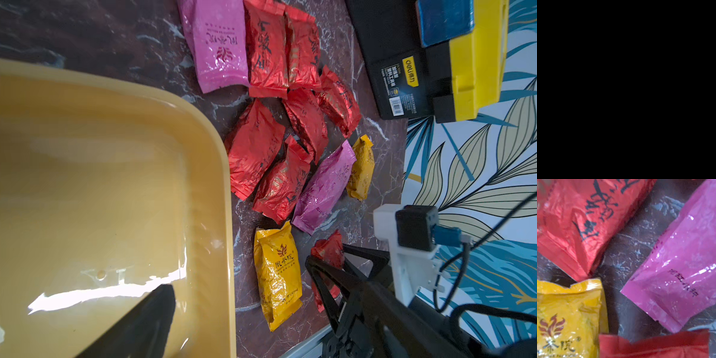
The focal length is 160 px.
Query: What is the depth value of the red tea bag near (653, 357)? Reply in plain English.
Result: 6.7 centimeters or so.
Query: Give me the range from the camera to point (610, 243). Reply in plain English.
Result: It's roughly 12.9 centimeters from the lens.
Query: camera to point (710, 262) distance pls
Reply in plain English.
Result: It's 8.8 centimeters away.
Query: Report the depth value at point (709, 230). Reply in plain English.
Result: About 8.4 centimeters.
